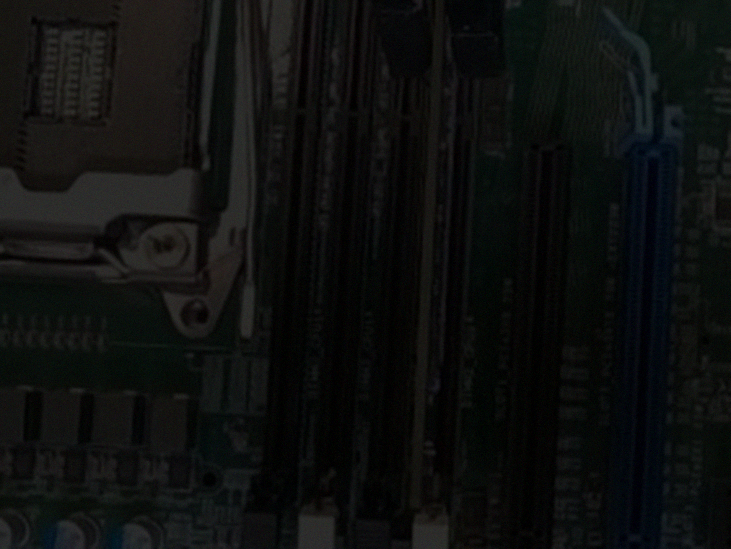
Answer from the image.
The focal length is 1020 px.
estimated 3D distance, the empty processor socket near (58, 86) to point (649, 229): 5 inches
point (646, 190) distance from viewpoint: 8 inches
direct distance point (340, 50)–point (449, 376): 3 inches
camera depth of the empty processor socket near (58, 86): 9 inches
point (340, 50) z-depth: 8 inches
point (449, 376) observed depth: 8 inches
